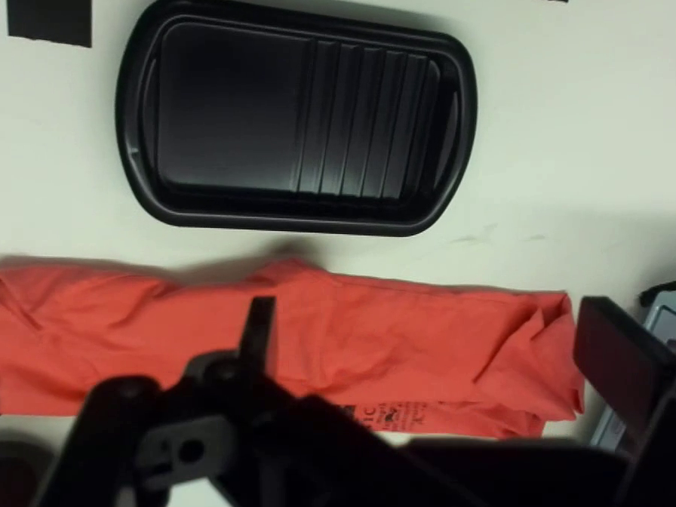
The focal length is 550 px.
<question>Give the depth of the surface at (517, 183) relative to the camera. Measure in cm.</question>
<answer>48.3 cm.</answer>
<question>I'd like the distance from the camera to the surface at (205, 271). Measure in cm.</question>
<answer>44.3 cm.</answer>
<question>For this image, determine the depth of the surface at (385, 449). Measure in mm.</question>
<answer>87 mm.</answer>
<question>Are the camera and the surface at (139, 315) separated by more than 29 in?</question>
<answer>No.</answer>
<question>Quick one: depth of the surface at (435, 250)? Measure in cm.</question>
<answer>49.0 cm.</answer>
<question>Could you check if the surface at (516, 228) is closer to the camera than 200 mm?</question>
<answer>No.</answer>
